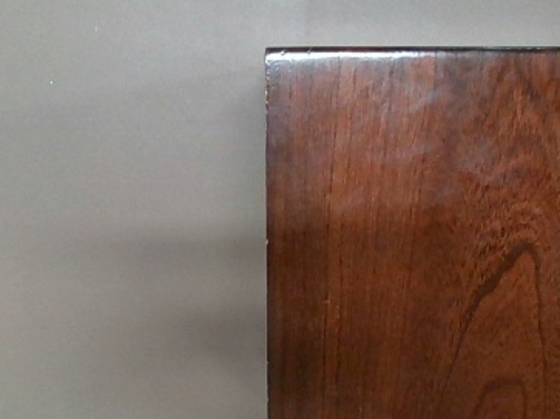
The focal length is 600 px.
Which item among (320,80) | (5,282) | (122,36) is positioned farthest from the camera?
(5,282)

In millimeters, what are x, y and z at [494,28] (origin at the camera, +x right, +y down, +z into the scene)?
(190, -161, 545)

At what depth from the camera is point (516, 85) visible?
347 mm

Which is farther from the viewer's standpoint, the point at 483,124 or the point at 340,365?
the point at 340,365

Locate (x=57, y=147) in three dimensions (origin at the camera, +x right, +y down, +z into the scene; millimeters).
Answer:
(-210, -59, 562)

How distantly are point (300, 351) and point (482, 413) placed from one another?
127 millimetres

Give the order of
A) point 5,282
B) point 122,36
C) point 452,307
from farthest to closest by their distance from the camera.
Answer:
point 5,282, point 122,36, point 452,307

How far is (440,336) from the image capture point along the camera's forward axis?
0.38 m

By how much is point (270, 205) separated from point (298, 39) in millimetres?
242

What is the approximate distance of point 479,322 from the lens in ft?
1.22

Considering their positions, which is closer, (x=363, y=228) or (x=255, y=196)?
(x=363, y=228)

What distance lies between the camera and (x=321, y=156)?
0.35m

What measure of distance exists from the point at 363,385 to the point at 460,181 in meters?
0.14

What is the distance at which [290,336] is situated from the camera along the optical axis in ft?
1.23

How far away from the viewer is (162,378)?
604 millimetres

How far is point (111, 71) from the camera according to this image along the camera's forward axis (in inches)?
21.66

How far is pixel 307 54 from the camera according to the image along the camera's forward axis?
344 millimetres

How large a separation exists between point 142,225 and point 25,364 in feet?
0.64

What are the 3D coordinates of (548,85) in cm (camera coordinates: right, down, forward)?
(15.3, -7.0, 34.8)

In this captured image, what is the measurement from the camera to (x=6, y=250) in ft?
1.90

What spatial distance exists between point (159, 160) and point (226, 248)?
0.10 metres

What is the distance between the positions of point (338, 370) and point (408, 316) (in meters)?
0.06

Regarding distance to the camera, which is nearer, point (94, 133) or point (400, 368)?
point (400, 368)
